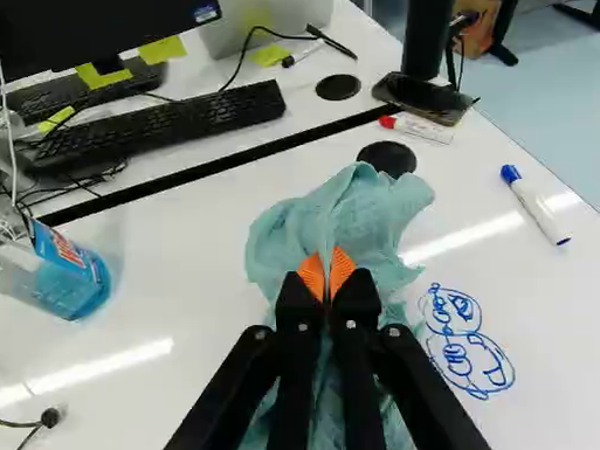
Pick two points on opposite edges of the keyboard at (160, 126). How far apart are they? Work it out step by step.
True size ≈ 42.8 cm
Edge pixels: (35, 158), (281, 96)
Size in pixels = √((281 − 35)² + (158 − 96)²) = 254 px
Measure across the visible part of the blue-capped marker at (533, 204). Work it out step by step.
True size ≈ 12.1 cm
Edge pixels: (504, 165), (563, 243)
Size in pixels = √((563 − 504)² + (243 − 165)²) = 98 px
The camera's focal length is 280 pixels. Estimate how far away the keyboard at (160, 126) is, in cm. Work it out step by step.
Depth = focal length × true size / size in pixels = 280 × 42.8 / 254 = 47.2 cm
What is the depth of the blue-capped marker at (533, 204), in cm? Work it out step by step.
Depth = focal length × true size / size in pixels = 280 × 12.1 / 98 = 34.6 cm
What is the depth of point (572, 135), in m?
1.45
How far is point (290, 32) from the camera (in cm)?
67.8
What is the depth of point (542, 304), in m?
0.28
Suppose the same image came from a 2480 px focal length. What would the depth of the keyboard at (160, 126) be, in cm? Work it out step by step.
Depth = focal length × true size / size in pixels = 2480 × 42.8 / 254 = 417.9 cm
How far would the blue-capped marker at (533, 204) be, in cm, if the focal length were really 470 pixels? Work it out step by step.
Depth = focal length × true size / size in pixels = 470 × 12.1 / 98 = 58.0 cm
